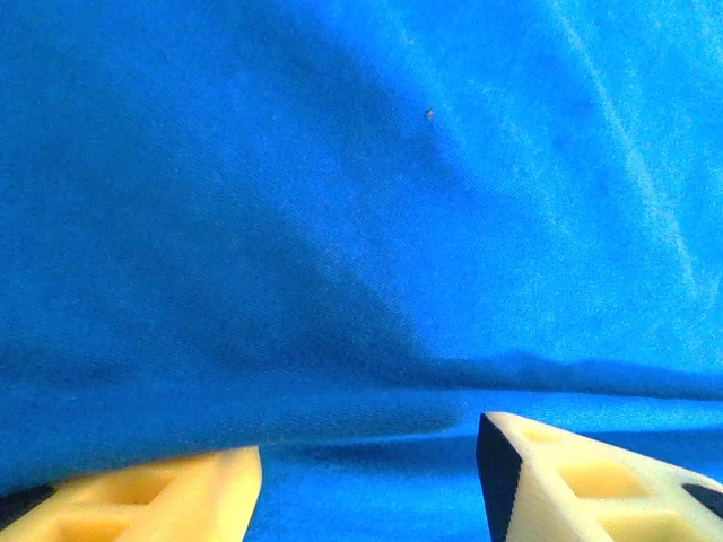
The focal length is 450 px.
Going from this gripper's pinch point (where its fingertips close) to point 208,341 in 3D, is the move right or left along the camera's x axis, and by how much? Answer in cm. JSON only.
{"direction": "left", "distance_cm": 2.8}

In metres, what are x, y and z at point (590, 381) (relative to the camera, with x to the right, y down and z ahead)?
(0.073, 0.034, 0.138)

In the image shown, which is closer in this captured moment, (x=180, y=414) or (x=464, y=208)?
(x=180, y=414)

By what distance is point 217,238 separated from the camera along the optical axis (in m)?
0.08

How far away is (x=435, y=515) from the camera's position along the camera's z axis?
116 mm

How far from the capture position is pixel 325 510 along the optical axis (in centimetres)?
9.9

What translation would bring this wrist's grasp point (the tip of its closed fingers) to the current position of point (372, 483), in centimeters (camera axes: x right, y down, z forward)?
(0.3, 1.5, 1.0)

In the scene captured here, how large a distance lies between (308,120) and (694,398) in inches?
7.20

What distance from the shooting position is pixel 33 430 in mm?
67

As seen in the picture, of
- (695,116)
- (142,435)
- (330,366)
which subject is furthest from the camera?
(695,116)

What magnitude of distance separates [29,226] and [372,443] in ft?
0.26

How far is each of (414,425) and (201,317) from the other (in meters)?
0.05

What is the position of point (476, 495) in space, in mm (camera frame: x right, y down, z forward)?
(33, 61, 121)

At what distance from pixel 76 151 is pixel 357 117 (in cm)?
4.8

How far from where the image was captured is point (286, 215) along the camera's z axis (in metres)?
0.08

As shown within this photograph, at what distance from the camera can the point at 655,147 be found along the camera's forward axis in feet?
0.43

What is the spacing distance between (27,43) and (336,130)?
4.9cm

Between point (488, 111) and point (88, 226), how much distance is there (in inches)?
3.31

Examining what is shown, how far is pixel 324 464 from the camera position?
0.318 feet

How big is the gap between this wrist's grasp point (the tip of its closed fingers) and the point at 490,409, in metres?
0.04

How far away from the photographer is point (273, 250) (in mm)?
83

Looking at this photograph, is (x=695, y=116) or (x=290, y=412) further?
(x=695, y=116)

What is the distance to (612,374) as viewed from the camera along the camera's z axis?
0.472 feet

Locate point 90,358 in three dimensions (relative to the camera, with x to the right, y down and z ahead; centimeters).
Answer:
(-4.4, 1.4, 7.2)

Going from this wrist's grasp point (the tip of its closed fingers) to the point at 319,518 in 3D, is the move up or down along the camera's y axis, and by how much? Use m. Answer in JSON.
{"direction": "down", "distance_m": 0.021}

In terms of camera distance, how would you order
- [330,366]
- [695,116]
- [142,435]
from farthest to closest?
[695,116]
[330,366]
[142,435]

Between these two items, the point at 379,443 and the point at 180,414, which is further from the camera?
the point at 379,443
